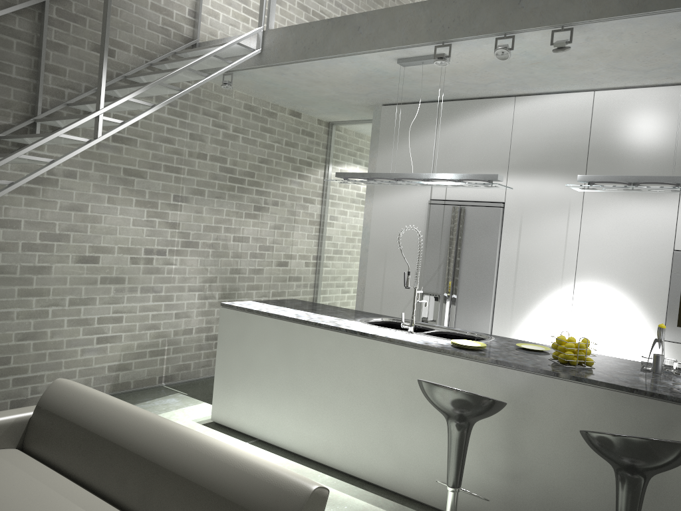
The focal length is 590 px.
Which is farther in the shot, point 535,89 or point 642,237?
point 535,89

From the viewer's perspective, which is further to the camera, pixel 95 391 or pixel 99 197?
pixel 99 197

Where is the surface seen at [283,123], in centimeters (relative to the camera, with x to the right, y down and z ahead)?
(-65, -150, 671)

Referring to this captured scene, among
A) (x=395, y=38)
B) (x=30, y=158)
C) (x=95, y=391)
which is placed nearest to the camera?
(x=95, y=391)

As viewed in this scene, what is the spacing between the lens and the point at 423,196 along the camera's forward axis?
5.81 meters

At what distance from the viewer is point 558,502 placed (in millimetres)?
3132

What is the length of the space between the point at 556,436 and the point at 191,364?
388 centimetres

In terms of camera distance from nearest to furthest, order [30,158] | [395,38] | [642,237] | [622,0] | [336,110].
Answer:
[622,0] → [30,158] → [395,38] → [642,237] → [336,110]

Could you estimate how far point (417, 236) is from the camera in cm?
584

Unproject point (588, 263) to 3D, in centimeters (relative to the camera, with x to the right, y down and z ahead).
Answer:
(205, 6, 488)

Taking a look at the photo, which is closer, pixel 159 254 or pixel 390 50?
pixel 390 50

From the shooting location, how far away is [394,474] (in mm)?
3737

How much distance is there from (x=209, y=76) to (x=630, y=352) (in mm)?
3999

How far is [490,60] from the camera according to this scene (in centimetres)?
440

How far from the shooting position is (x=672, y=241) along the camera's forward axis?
14.8 feet

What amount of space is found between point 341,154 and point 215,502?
5496 millimetres

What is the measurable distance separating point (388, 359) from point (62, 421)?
1899 mm

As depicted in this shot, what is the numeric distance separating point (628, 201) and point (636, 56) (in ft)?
3.89

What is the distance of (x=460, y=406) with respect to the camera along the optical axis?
2.83 meters

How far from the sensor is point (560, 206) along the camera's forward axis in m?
5.03

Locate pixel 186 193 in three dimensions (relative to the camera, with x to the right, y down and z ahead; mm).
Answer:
(-1494, -603, 5723)

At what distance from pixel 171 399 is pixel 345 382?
2074mm

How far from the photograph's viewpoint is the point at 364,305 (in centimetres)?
620
